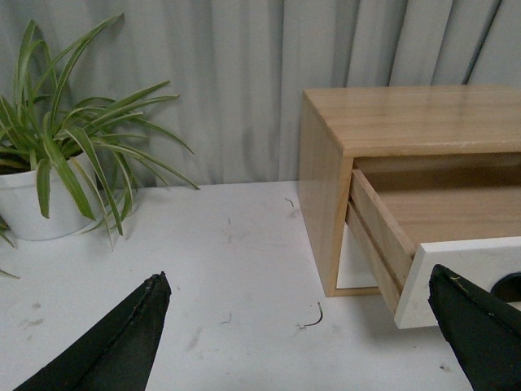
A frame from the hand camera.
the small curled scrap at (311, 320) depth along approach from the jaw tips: 19 cm.
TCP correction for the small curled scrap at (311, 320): Right: 5 cm; down: 25 cm.
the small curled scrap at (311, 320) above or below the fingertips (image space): Below.
